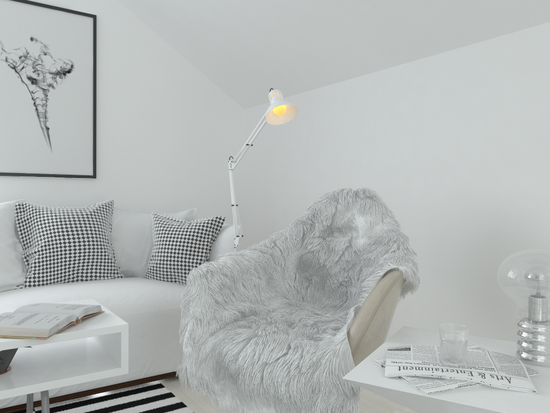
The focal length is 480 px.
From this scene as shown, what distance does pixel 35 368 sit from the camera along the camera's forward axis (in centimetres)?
150

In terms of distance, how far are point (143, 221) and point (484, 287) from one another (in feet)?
6.22

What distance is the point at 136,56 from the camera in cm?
330

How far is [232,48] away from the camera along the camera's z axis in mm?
3102

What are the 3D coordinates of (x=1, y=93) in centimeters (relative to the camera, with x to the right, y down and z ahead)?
(-163, -67, 284)

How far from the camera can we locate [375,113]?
104 inches

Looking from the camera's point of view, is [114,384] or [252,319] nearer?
[252,319]

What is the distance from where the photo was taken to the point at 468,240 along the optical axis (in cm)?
218

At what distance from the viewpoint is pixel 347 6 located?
230cm

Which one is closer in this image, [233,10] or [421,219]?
[421,219]

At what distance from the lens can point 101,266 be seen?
260cm

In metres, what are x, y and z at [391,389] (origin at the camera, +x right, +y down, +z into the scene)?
(0.25, 0.39, 1.01)

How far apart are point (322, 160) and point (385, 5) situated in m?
1.07

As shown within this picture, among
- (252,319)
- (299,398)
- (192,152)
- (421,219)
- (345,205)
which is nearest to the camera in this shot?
(299,398)

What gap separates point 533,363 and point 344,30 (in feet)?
6.10

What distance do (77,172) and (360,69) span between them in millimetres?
1894

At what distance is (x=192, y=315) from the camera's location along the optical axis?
1.61 meters

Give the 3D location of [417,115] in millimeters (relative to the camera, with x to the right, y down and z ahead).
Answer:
(722, -458, 2412)

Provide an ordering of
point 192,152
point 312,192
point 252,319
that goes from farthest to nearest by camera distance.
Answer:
point 192,152 → point 312,192 → point 252,319

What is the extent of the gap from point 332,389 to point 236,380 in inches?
12.8

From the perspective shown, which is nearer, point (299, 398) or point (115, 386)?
point (299, 398)

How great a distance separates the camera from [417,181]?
2.41 metres

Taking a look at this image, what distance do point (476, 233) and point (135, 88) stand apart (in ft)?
7.86
